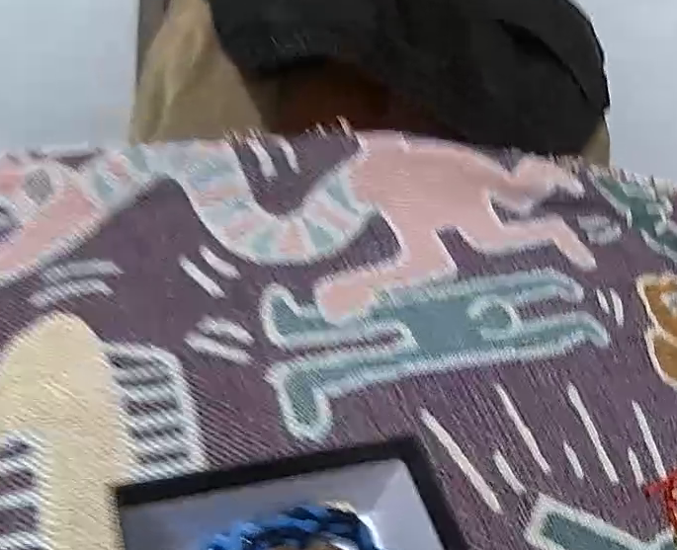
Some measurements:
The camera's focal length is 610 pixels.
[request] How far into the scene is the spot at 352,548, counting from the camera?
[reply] 20.6 cm.
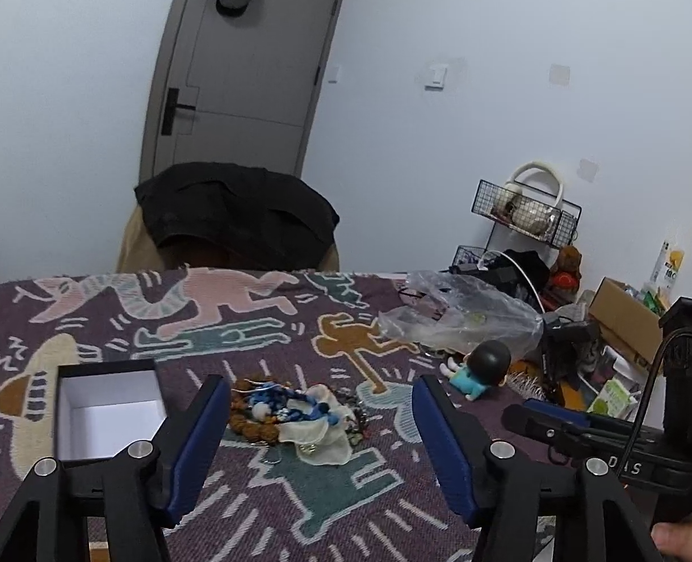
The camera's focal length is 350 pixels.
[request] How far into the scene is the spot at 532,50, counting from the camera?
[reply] 79.1 cm.
